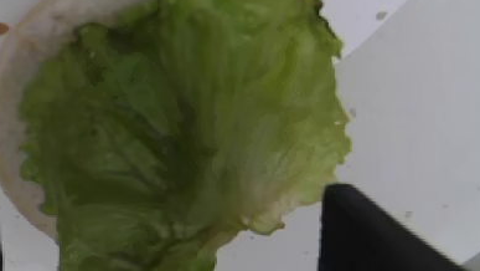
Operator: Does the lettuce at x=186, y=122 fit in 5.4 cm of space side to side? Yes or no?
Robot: No
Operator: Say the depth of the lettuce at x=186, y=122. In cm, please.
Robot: Close to 14.1 cm.
